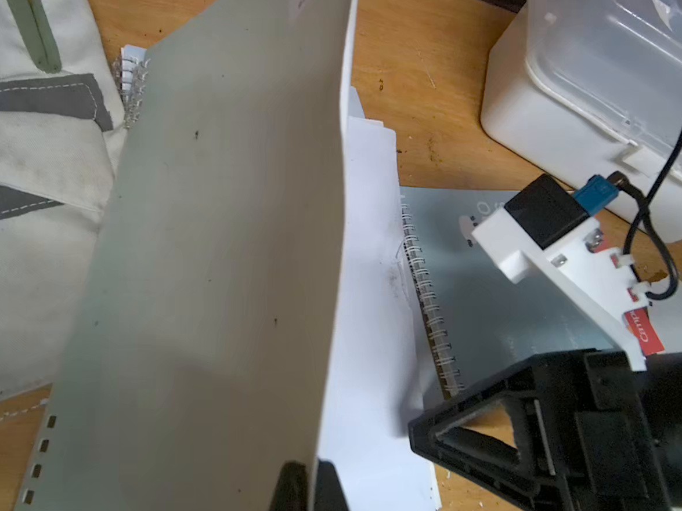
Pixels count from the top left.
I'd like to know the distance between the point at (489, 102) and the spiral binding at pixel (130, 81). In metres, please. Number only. 0.31
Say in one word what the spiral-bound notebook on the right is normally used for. Writing
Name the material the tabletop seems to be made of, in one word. Wood
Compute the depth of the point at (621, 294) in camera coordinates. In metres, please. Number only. 0.19
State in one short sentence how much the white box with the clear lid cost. I can't tell the box's price from the photo.
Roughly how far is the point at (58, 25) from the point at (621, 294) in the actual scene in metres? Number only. 0.35
